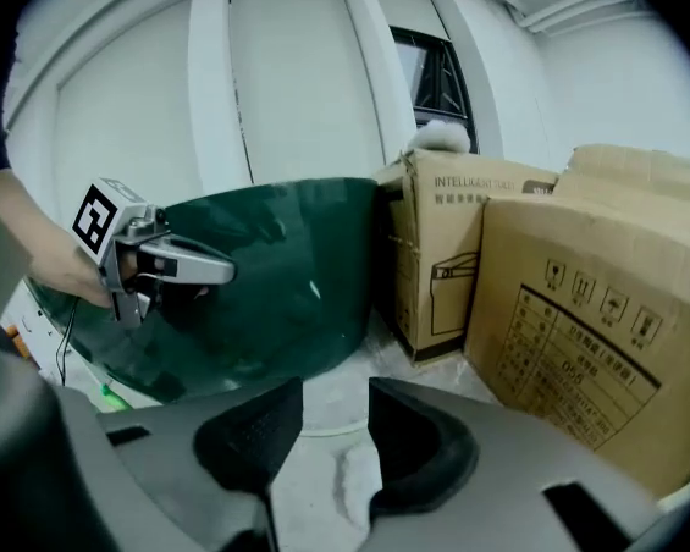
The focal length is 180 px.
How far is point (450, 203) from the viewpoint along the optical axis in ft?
1.079

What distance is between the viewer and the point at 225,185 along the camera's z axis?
71.8cm

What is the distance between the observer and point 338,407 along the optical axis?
16.51 inches

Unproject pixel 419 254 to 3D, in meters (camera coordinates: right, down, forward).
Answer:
(0.157, -0.045, 0.373)

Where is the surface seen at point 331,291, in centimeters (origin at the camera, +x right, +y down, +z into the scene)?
(-3.0, 3.4, 40.8)

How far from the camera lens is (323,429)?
364 mm

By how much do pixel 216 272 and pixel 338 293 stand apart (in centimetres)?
28.3

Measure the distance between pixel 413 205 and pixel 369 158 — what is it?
0.821 metres

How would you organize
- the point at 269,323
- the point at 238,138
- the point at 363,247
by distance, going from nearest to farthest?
1. the point at 269,323
2. the point at 363,247
3. the point at 238,138

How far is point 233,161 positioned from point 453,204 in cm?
89.7

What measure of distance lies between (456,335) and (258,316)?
0.531m

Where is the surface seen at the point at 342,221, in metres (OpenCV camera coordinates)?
(-0.005, -0.108, 0.358)

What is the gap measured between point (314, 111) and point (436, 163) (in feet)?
2.997

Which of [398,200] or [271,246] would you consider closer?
[271,246]

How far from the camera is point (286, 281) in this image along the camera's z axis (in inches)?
13.52

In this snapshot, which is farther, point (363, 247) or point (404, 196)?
point (363, 247)

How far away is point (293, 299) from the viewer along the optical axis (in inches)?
14.49

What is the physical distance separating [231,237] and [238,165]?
27.49 inches

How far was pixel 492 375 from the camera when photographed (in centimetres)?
35.3

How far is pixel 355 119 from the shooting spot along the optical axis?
86.7 centimetres

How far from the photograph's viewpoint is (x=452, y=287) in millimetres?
415

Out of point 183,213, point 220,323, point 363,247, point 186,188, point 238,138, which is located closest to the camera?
point 183,213

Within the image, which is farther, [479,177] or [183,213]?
[479,177]
